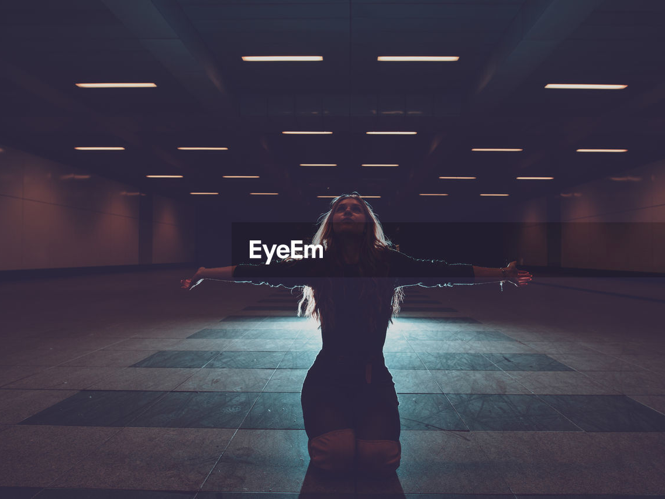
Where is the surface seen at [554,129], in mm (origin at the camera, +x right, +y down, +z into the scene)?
(7190, -3874, 12892)

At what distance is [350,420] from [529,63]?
336 inches

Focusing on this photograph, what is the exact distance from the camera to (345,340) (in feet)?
8.74

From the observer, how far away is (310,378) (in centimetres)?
270

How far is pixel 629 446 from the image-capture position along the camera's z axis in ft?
9.20

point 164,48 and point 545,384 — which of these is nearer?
point 545,384

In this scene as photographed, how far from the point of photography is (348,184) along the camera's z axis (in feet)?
76.9

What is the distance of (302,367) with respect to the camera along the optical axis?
192 inches

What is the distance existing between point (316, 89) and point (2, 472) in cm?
1051

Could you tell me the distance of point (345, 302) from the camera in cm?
268

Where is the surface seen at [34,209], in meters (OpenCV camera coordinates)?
(-12.21, -1.65, 16.97)

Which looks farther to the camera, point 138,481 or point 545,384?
point 545,384

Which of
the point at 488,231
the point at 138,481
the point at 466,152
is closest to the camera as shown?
the point at 138,481

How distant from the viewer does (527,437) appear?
297 cm

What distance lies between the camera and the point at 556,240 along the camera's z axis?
2349 centimetres

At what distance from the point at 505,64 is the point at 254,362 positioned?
7.73 meters

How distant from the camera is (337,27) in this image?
8110 millimetres

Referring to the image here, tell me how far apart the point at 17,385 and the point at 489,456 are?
4.45 m

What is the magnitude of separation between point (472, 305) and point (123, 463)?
9629 mm

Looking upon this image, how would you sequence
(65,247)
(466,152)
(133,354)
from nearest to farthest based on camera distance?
(133,354) → (466,152) → (65,247)

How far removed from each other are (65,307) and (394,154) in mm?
12558

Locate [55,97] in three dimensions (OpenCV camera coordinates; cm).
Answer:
(-724, -398, 1081)

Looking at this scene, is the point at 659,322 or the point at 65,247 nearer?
the point at 659,322
